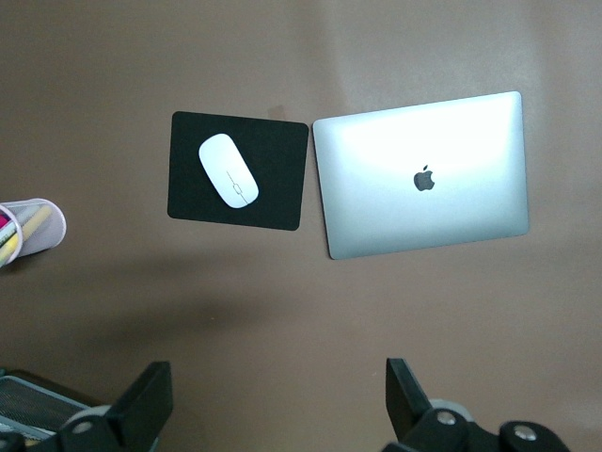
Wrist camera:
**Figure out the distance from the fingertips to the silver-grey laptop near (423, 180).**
440 millimetres

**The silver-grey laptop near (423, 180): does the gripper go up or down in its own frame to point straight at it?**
up

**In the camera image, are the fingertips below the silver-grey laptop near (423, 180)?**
yes

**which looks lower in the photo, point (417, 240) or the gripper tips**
the gripper tips

